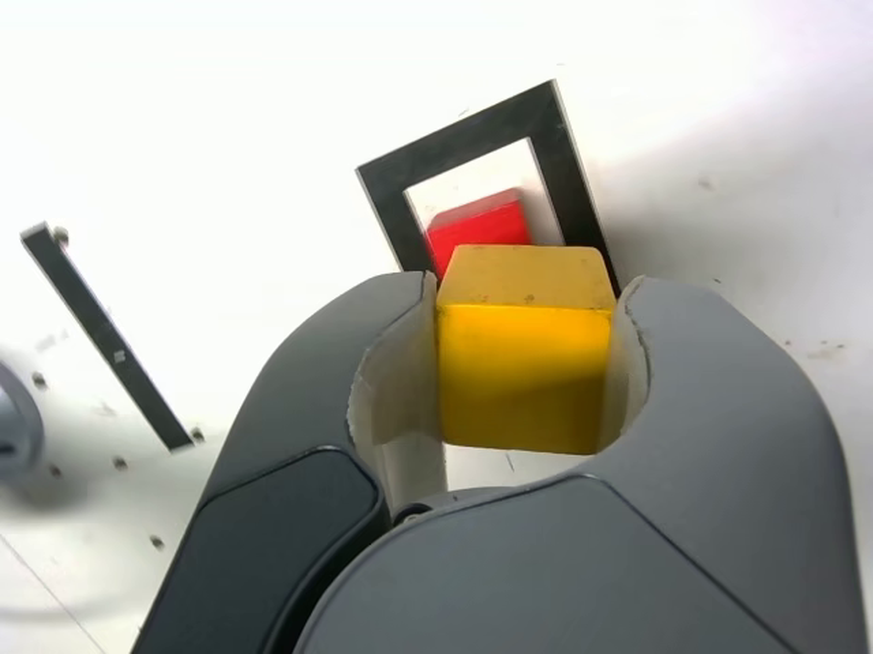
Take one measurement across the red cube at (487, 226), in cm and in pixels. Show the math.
Real size ~ 4.3 cm
Opposite edges: (429, 250), (526, 212)
Apparent size = sqrt((526 - 429)**2 + (250 - 212)**2) = 104 px
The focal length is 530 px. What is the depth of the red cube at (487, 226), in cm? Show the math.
Depth = focal length * real size / apparent size = 530 * 4.3 / 104 = 21.9 cm
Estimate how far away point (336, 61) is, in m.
0.236
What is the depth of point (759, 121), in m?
0.225
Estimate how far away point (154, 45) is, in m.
0.243
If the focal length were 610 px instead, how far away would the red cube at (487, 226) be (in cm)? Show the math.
Depth = focal length * real size / apparent size = 610 * 4.3 / 104 = 25.2 cm
